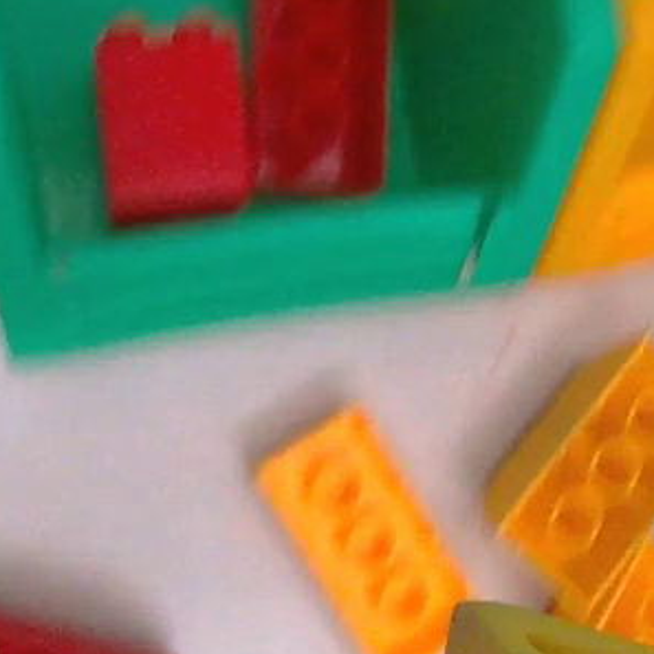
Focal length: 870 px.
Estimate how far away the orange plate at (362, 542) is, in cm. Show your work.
Actual span ≈ 3.2 cm
Opposite edges: (315, 580), (423, 513)
Span in the image = √((423 - 315)² + (580 - 513)²) = 127 px
Depth = focal length · actual span / span in the image = 870 · 3.2 / 127 = 21.9 cm
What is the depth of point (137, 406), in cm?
21.8
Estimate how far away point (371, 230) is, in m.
0.182
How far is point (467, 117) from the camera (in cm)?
19.4
